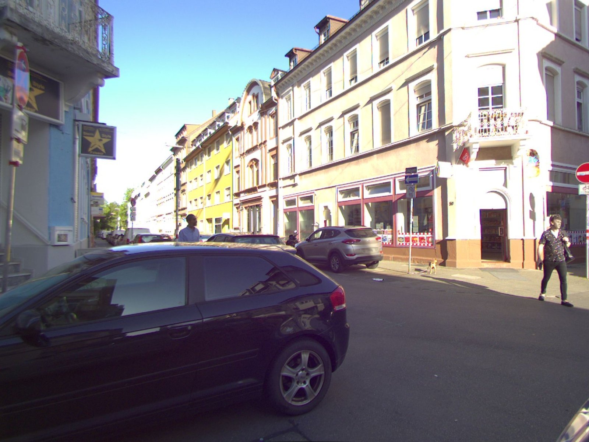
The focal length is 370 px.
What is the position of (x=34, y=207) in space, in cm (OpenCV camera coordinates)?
(-474, -25, 685)

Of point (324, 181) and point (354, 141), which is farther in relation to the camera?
point (324, 181)

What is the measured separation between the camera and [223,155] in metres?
38.3

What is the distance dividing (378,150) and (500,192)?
5839 mm

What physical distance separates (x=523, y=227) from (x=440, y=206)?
2.85 meters

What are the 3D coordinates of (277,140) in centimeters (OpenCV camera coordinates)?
(-122, -566, 2680)

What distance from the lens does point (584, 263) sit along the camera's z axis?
13388 millimetres

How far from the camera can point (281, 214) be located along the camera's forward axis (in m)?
26.1

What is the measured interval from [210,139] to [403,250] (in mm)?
31475

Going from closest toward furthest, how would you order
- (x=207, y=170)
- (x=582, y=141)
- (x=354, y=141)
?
1. (x=582, y=141)
2. (x=354, y=141)
3. (x=207, y=170)

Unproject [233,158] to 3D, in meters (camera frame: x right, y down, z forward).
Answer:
(-5.83, -5.81, 35.20)

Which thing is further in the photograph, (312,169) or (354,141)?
(312,169)

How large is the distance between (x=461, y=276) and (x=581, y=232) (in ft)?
23.4

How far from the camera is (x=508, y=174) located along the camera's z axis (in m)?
12.9

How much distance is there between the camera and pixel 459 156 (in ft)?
43.2

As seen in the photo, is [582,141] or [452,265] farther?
[582,141]

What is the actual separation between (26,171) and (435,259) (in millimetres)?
11179

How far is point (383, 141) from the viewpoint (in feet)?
56.0

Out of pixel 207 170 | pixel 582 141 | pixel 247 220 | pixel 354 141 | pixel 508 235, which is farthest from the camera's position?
pixel 207 170

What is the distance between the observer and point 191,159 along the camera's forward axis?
51.0 m

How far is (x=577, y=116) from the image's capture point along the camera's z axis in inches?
554

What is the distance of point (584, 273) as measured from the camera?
1116cm

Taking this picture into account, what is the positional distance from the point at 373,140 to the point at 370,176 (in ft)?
5.50
